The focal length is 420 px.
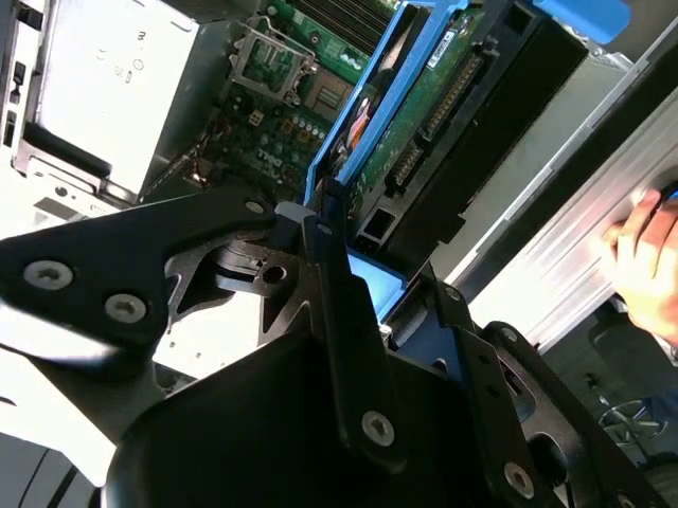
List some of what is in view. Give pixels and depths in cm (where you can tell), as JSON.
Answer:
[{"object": "disk", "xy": [429, 112], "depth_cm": 11.6}, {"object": "blue carrier", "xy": [373, 101]}]

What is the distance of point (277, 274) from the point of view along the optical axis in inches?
4.48

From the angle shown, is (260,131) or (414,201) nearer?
(414,201)

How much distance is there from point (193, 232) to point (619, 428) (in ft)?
6.960

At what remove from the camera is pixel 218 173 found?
0.425m

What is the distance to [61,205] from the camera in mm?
459

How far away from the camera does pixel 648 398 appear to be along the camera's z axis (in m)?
0.895

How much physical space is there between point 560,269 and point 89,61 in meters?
0.519

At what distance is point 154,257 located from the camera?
79 millimetres

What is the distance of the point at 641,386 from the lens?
76.0 cm

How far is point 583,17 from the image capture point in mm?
100

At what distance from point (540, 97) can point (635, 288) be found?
1.537ft

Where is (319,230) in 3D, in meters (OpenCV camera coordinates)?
(-0.005, -0.006, 0.114)

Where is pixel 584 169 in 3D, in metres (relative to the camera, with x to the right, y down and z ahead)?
(0.159, -0.053, 0.268)

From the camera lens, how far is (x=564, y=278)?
0.520 meters

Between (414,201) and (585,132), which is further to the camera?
(585,132)

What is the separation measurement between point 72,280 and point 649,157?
536 millimetres

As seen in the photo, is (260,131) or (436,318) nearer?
(436,318)
